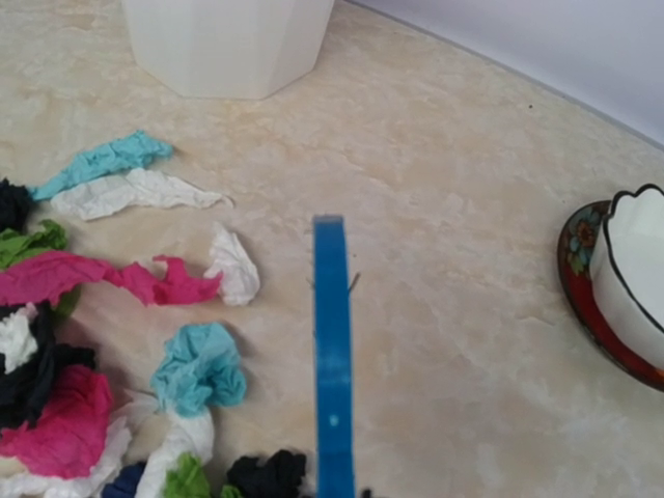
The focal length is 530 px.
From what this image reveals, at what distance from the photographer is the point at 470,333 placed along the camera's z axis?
316 millimetres

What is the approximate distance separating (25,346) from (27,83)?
0.26m

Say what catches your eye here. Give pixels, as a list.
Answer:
- bowl (633, 280)

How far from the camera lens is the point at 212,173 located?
14.09 inches

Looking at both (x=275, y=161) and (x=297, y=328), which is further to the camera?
(x=275, y=161)

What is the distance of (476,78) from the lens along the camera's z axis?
1.566 feet

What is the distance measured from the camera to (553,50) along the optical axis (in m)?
0.49

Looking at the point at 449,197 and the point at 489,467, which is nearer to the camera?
the point at 489,467

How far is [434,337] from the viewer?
31.0 centimetres

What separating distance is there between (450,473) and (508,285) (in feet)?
0.44

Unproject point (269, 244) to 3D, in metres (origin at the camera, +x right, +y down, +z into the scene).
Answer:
(-0.036, -0.003, 0.331)

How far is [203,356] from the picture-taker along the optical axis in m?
0.26

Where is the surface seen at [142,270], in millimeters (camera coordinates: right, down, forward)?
(-99, 11, 274)

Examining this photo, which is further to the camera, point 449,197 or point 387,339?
point 449,197

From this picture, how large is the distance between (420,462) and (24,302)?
221 millimetres

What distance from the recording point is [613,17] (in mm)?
437

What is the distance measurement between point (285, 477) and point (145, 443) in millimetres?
73

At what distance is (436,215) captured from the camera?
367 mm
